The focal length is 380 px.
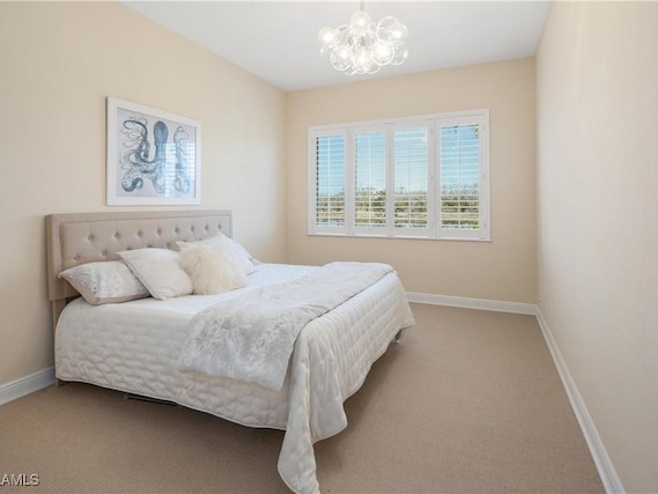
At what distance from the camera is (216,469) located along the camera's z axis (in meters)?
1.69

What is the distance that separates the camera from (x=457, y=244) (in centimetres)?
439

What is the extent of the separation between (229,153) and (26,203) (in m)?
2.09

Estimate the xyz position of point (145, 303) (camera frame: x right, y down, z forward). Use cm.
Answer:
(-111, 34, 231)

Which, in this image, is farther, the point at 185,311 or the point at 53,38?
the point at 53,38

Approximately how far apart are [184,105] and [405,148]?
97.8 inches

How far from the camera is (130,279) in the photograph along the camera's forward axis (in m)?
2.49

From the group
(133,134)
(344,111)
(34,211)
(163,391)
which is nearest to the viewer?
(163,391)

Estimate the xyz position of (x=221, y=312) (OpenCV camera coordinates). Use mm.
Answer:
(-542, 332, 1926)

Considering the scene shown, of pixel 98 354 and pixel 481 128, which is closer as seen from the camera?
pixel 98 354

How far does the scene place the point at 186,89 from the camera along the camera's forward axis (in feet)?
11.6

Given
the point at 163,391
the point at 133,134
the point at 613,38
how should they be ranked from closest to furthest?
the point at 613,38 → the point at 163,391 → the point at 133,134

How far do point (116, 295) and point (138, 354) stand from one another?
0.48 meters

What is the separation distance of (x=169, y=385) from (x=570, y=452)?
1981 millimetres

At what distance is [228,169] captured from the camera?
4150 millimetres

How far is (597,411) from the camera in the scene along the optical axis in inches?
68.9

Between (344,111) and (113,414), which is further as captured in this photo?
(344,111)

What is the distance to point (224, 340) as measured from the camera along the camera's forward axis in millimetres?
1820

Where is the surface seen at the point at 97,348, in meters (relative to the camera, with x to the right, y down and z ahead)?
(-1.36, 0.60, 2.24)

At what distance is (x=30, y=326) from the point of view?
7.99 feet

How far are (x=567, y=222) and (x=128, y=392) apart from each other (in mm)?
2868

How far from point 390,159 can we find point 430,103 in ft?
2.51

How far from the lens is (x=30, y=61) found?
237 centimetres
